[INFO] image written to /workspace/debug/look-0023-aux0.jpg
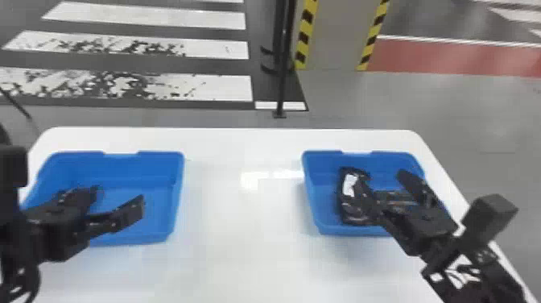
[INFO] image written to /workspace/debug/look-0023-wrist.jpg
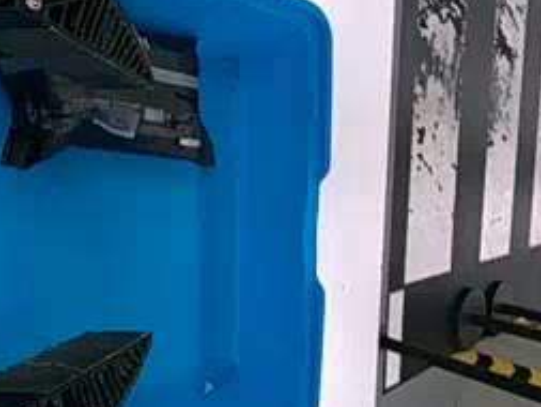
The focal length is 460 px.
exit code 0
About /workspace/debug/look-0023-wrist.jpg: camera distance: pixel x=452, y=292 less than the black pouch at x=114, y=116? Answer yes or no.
No

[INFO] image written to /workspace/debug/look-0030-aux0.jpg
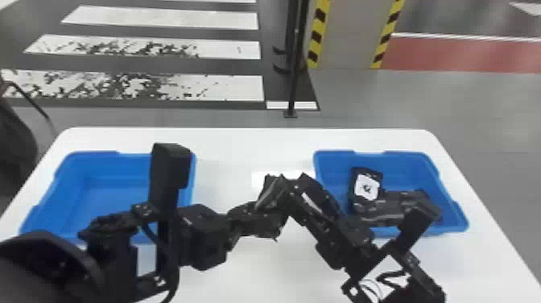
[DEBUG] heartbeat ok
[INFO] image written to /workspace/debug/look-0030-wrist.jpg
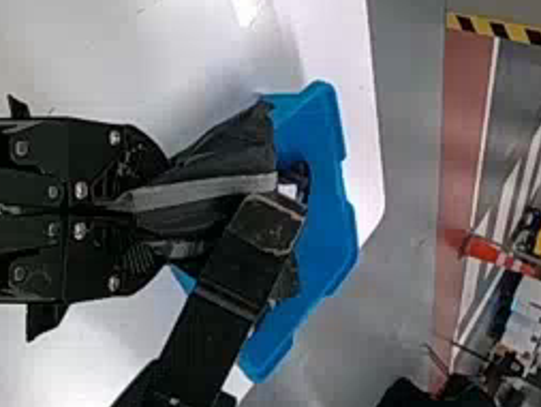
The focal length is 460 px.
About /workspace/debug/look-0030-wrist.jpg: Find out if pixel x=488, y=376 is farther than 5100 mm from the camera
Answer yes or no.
Yes

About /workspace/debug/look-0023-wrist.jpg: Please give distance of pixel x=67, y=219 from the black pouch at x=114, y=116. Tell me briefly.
approx 73 mm

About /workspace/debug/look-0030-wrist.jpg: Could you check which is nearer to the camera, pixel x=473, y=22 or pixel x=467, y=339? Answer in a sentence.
I'd say pixel x=473, y=22.

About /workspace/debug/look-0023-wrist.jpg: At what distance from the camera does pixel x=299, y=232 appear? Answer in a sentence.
The depth is 342 mm.

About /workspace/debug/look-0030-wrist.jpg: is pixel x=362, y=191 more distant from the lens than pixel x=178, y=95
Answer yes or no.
Yes

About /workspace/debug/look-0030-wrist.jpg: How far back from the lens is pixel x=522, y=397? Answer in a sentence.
Pixel x=522, y=397 sits about 7150 mm away.

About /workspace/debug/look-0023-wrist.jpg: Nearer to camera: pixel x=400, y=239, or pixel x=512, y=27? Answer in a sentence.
Pixel x=400, y=239 is nearer the lens.

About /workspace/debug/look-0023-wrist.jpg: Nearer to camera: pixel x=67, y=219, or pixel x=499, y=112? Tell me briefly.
Should be pixel x=67, y=219.

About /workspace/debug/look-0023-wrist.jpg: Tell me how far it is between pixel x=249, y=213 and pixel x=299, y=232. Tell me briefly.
Estimated: 50 mm.

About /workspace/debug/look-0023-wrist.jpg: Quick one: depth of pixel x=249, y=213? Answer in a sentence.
Pixel x=249, y=213 sits about 370 mm away.

